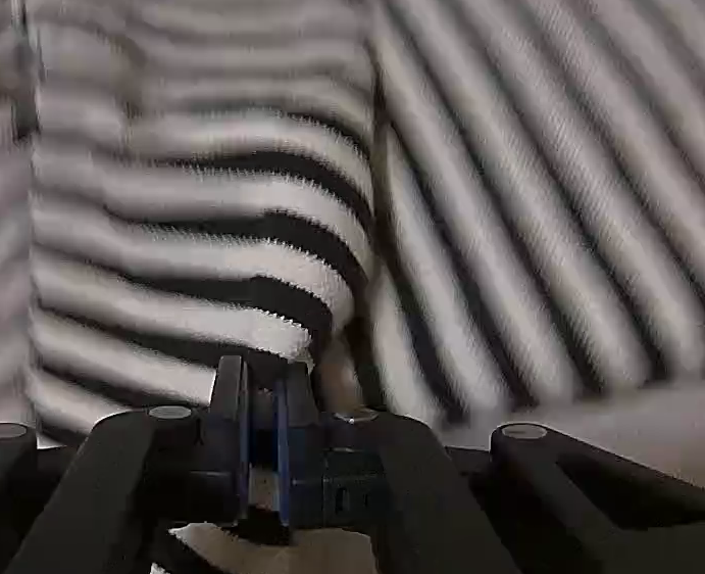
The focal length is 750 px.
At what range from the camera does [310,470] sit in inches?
3.83

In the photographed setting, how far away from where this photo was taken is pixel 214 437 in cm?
10.2

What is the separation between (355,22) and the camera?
235 millimetres

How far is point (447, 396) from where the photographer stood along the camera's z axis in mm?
202

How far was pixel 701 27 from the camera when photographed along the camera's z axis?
210 millimetres

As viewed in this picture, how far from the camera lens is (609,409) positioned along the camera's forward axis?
19.1 centimetres

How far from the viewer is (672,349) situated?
7.50 inches

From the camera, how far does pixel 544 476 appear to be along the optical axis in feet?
0.284

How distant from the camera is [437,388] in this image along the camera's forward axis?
0.666 ft
